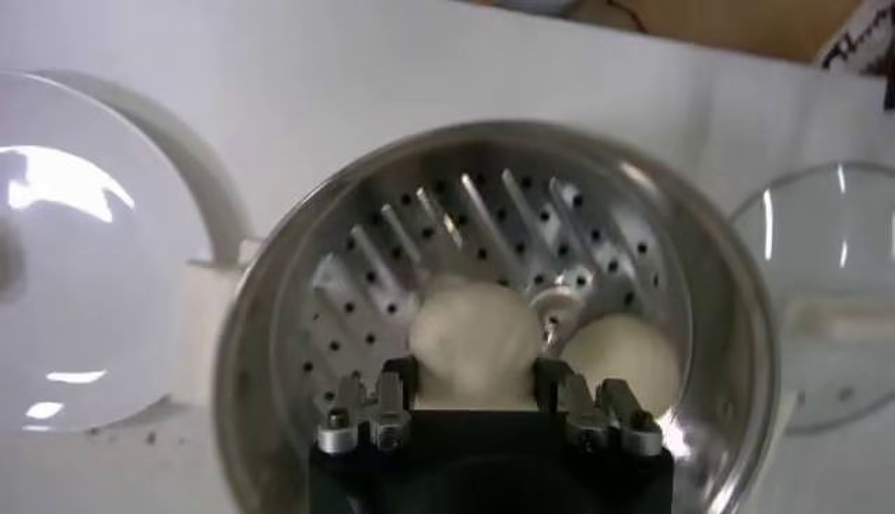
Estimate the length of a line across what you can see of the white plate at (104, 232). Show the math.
Real span ≈ 29.5 cm
Edges: (105, 106), (105, 423)
Apparent span = 423 - 106 = 317 px
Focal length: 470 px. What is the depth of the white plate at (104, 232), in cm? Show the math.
Depth = focal length × real span / apparent span = 470 × 29.5 / 317 = 43.7 cm
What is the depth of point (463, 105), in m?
0.413
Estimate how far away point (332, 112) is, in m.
0.407
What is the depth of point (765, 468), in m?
0.529
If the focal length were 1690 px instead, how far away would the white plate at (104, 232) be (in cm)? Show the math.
Depth = focal length × real span / apparent span = 1690 × 29.5 / 317 = 157.3 cm
